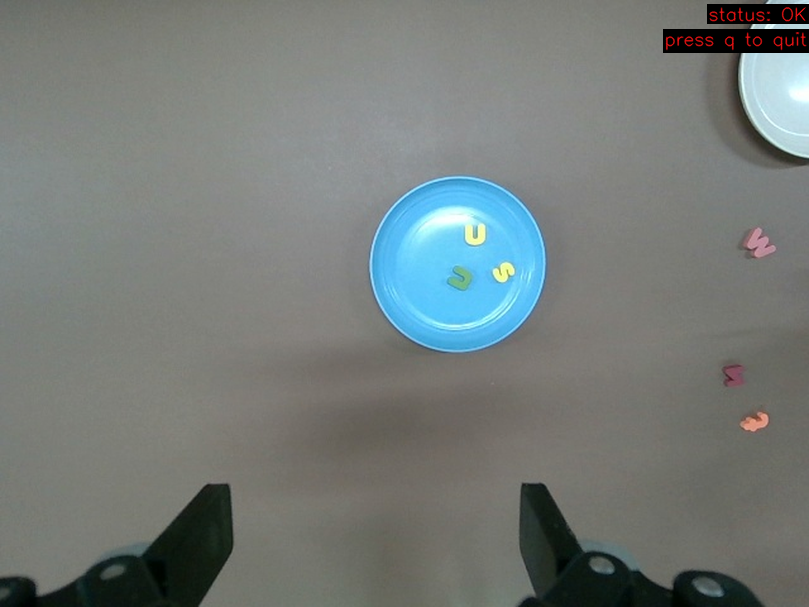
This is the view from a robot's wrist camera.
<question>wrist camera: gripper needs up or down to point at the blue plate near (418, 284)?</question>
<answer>up</answer>
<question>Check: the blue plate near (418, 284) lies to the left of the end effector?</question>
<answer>Nope.</answer>
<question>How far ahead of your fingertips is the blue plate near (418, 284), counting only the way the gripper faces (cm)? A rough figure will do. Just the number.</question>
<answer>41</answer>
